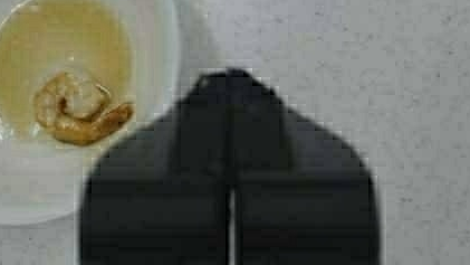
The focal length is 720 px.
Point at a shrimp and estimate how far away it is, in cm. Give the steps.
Position in the image: (70, 104)
Edge pixels: (61, 141), (97, 84)
Size in pixels = √((97 − 61)² + (141 − 84)²) = 67 px
Physical size ≈ 3.3 cm
Depth = focal length × physical size ÷ size in pixels = 720 × 3.3 ÷ 67 = 35.5 cm
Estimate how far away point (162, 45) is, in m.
0.345
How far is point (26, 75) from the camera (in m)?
0.364
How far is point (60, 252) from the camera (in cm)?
35.7
